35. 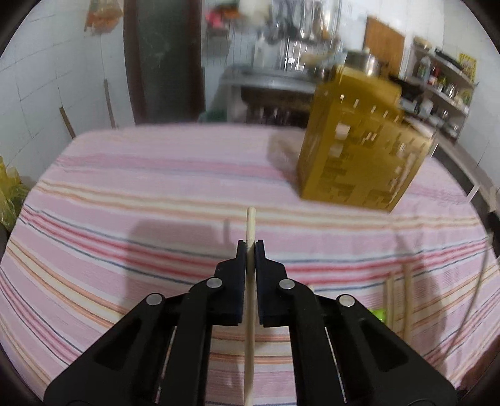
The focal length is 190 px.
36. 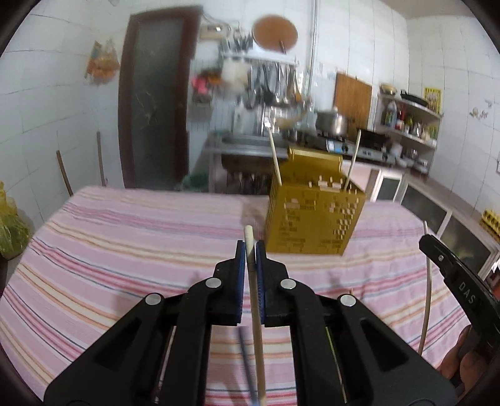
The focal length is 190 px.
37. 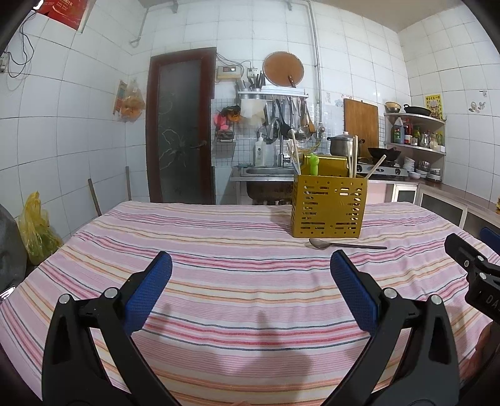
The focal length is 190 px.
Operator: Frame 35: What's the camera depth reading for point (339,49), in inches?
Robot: 38.7
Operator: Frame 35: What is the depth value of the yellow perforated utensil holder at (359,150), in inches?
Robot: 7.1
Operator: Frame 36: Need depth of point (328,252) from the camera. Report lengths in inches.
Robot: 12.8
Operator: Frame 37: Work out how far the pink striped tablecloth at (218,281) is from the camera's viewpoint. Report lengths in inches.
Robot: 9.9
